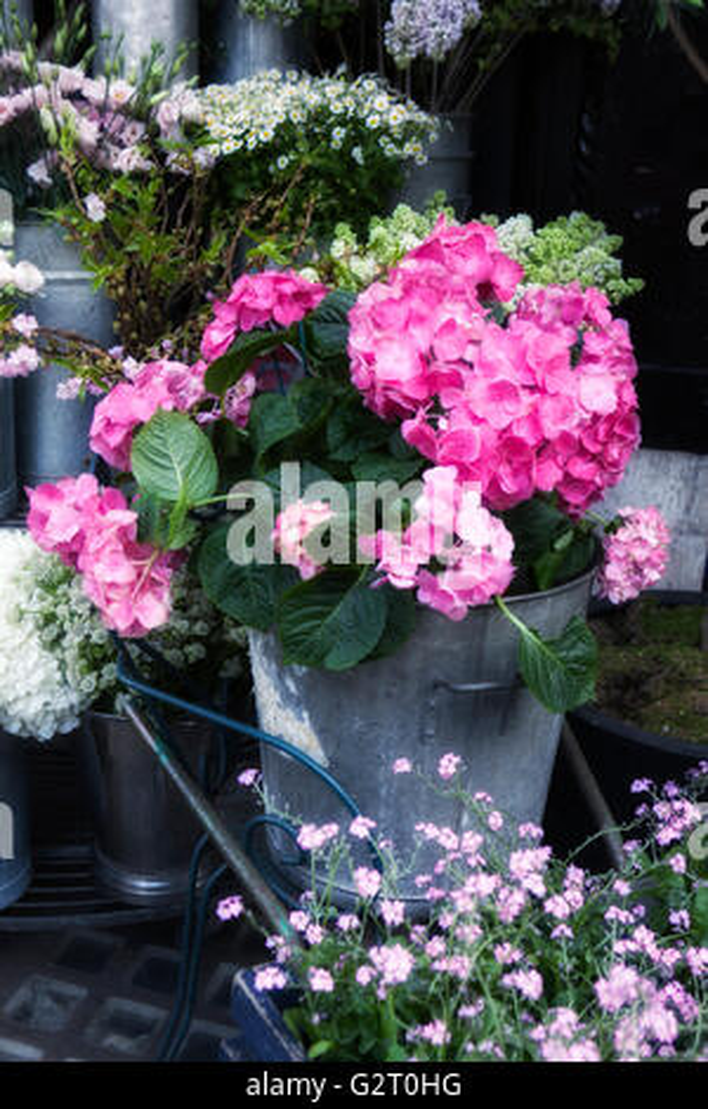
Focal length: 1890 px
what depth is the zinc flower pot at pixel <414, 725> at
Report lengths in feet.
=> The zinc flower pot at pixel <414, 725> is at a depth of 5.6 feet.
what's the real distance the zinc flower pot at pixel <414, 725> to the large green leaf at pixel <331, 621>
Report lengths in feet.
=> Measured point to point, the zinc flower pot at pixel <414, 725> and the large green leaf at pixel <331, 621> are 0.4 feet apart.
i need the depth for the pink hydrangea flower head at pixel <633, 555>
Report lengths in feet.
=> The range from the camera to the pink hydrangea flower head at pixel <633, 555> is 6.1 feet.
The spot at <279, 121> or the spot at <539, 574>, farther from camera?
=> Between the spot at <279, 121> and the spot at <539, 574>, the one lying at greater depth is the spot at <279, 121>.
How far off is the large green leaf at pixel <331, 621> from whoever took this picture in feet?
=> The large green leaf at pixel <331, 621> lies at roughly 5.4 feet from the camera.
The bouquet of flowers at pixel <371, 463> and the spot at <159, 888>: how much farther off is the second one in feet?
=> The depth gap between the bouquet of flowers at pixel <371, 463> and the farther spot at <159, 888> is 1.5 feet.
